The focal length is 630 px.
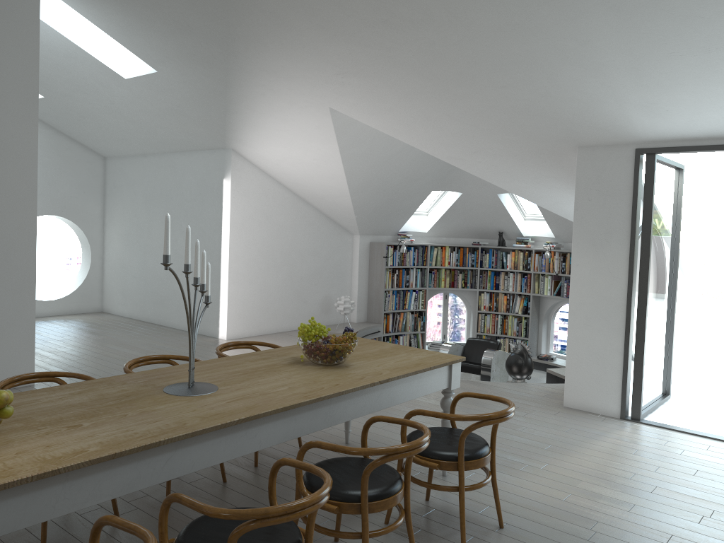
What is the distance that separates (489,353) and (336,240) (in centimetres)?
310

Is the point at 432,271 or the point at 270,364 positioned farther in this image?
the point at 432,271

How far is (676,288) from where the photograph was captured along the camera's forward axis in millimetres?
6263

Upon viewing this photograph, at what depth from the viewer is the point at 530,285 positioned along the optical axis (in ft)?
35.4

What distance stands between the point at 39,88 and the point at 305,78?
14.7ft

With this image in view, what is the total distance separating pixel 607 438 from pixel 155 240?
7.14 metres

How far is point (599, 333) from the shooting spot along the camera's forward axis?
573cm

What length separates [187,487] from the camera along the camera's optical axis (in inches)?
151

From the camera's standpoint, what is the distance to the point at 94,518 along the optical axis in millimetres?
3400

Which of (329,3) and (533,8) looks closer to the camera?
(533,8)

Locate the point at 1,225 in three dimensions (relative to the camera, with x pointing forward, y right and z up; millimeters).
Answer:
(5699, -3276, 250)

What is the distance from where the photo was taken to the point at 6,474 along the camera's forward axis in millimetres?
2019

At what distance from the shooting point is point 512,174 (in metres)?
6.77

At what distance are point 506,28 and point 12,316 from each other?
5.00 m

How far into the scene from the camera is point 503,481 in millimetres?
4109

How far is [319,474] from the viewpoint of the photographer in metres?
2.35

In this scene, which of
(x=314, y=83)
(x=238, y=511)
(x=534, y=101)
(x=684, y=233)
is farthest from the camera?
(x=684, y=233)

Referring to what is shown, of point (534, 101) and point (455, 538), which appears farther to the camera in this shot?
point (534, 101)

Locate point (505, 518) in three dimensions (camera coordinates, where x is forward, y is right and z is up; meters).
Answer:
(3.58, 0.82, -1.52)

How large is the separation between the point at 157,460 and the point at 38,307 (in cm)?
862

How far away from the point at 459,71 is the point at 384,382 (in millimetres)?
2961

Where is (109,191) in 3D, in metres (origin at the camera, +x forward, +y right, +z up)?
(10.53, -4.25, 1.03)

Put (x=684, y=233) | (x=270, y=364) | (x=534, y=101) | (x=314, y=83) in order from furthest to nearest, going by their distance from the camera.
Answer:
1. (x=684, y=233)
2. (x=314, y=83)
3. (x=534, y=101)
4. (x=270, y=364)
